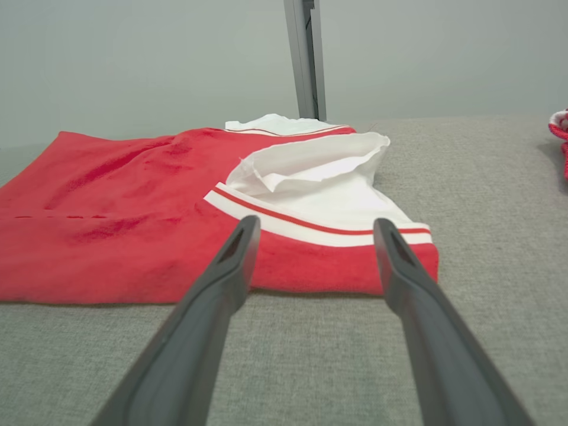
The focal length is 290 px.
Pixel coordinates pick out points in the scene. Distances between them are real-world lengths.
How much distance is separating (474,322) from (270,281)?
0.111m

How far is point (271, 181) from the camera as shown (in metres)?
0.191

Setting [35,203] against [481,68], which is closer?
[35,203]

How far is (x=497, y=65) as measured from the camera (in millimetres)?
514

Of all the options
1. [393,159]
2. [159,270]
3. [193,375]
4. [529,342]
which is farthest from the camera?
[393,159]

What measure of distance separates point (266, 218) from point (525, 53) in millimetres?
643

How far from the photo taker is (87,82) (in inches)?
29.22

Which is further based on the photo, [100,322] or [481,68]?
[481,68]

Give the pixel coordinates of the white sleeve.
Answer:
[321, 183]

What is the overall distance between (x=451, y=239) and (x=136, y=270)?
199mm

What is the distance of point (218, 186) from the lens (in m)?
0.209

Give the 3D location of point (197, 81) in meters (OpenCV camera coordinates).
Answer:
(-0.194, -0.300, 0.682)

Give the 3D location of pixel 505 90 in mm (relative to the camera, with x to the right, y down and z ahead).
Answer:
(455, -254, 536)

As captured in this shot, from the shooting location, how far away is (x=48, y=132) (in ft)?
2.883

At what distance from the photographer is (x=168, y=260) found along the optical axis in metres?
0.179

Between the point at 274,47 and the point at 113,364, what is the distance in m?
0.614

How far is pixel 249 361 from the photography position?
0.487 feet

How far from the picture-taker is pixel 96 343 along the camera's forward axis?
0.569 ft
